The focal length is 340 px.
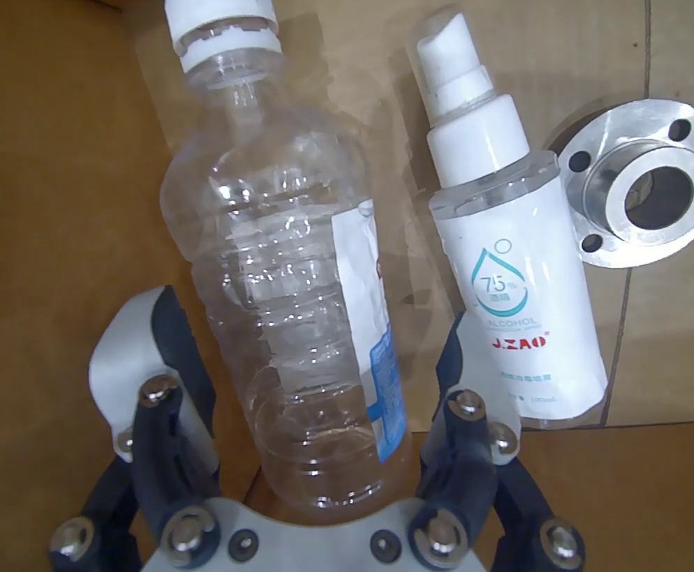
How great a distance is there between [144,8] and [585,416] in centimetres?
26.3

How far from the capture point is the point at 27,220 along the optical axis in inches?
3.43

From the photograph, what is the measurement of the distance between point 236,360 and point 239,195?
56mm

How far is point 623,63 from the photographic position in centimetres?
11.2

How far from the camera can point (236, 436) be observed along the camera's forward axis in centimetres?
16.0

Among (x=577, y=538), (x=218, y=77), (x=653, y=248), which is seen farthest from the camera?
(x=653, y=248)

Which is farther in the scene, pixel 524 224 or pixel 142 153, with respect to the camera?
pixel 142 153

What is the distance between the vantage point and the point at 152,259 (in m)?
0.130

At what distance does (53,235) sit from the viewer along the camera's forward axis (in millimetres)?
94

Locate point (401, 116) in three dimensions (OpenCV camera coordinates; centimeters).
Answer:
(2.0, -6.3, 12.9)

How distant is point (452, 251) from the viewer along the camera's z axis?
0.118 m

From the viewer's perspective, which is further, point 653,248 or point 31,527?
point 653,248

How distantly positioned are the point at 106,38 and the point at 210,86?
0.068m

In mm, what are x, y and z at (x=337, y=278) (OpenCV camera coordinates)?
(-3, -2, 100)

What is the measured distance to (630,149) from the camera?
10.7 centimetres

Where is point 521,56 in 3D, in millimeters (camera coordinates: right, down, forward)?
(58, -76, 117)

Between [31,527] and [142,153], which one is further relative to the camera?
[142,153]

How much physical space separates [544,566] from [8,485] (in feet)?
0.415

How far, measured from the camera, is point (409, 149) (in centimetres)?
13.3

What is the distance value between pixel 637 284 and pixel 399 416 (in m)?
0.110

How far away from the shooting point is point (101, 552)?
0.055m

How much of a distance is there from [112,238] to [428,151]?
0.122 meters

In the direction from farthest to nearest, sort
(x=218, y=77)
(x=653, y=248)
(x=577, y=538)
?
(x=653, y=248), (x=218, y=77), (x=577, y=538)
